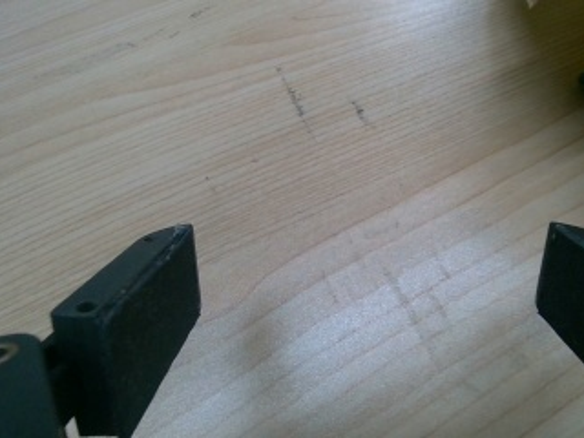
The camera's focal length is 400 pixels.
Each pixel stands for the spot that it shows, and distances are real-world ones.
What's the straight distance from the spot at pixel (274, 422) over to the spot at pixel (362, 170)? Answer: Roughly 3.4 inches in a straight line.
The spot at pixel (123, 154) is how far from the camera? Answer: 6.6 inches.
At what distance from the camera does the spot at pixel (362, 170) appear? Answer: Close to 5.6 inches.
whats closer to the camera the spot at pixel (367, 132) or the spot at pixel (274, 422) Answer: The nearer one is the spot at pixel (274, 422).
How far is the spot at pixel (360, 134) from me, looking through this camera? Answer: Estimated at 5.9 inches.
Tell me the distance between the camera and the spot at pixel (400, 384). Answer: Looks like 4.4 inches.
